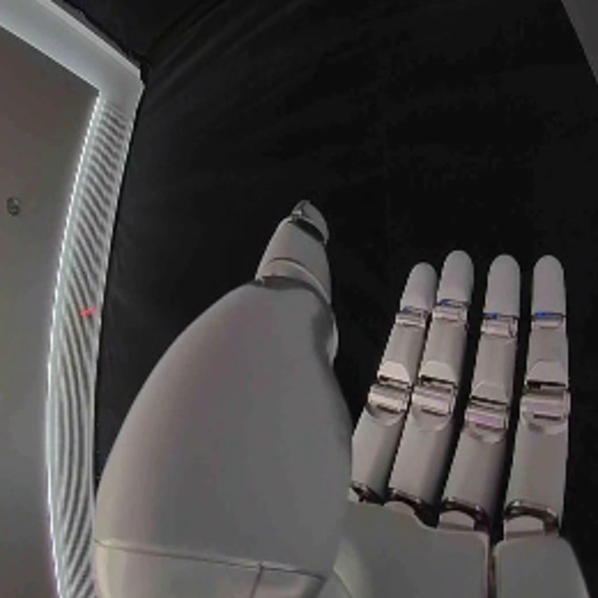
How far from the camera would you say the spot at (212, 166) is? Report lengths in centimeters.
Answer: About 82.6 centimeters from the camera.
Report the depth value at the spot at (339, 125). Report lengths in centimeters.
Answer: Approximately 62.6 centimeters.
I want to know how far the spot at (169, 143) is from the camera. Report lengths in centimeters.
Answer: 97.9 centimeters or so.
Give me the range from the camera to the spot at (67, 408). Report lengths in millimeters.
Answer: Depth: 983 millimeters.
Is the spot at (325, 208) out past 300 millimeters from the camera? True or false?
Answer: true
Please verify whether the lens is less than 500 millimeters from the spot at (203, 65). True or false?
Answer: false
